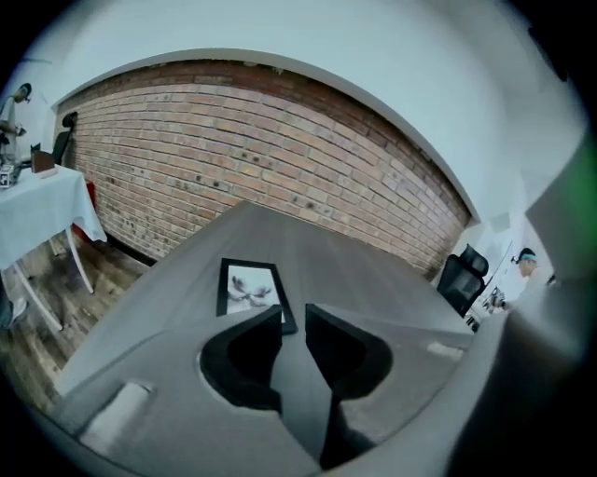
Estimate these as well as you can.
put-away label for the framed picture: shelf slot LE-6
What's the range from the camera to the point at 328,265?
43.2 centimetres
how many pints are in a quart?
2 pints
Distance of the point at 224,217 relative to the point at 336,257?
41.6 centimetres
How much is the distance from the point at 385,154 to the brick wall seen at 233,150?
80.7 centimetres
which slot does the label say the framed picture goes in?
slot LE-6
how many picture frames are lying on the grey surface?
there's one picture frame on it.
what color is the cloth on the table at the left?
white or pale blue
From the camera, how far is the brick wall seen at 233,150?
59.9 centimetres
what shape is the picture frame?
it's rectangular.
